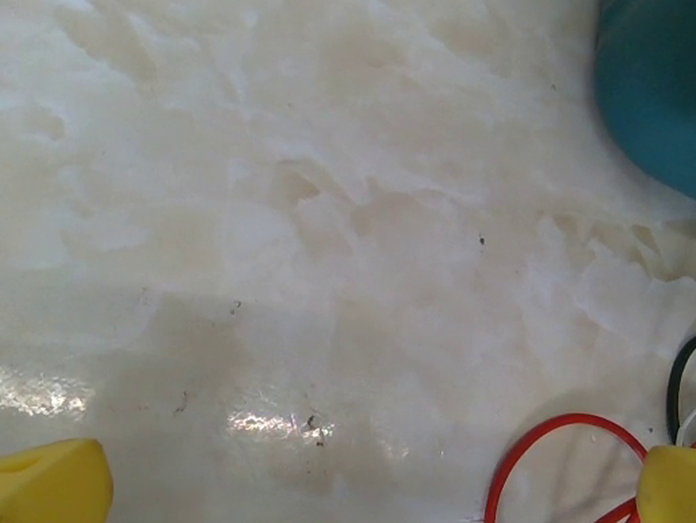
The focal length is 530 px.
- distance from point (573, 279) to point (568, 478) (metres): 0.065
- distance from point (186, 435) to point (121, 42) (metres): 0.109
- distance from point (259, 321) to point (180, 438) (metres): 0.035
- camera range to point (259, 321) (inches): 5.7
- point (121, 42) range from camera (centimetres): 15.2
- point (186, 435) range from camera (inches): 5.2
